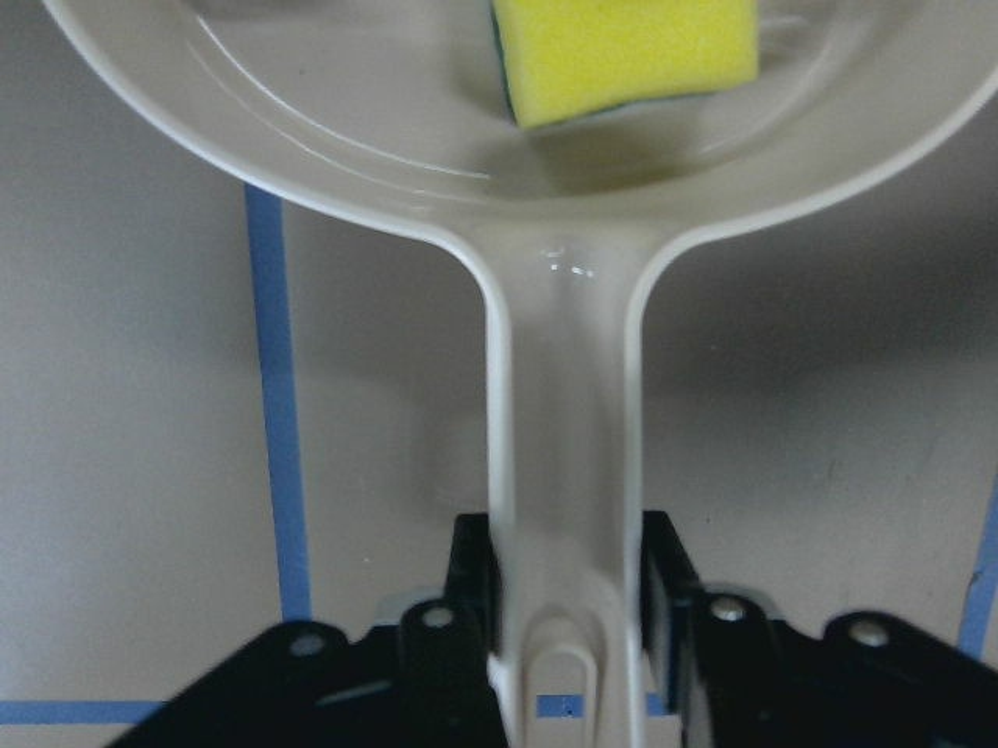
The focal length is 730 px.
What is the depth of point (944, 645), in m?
0.10
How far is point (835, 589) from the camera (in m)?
0.25
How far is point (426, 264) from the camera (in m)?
0.21
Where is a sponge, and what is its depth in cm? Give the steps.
Pixel: (577, 55)
Edges: (504, 63), (757, 63)
Size in pixels = 757 - 504 = 253 px
Physical size ≈ 6.4 cm
Depth = focal length * physical size / size in pixels = 730 * 6.4 / 253 = 18.5 cm
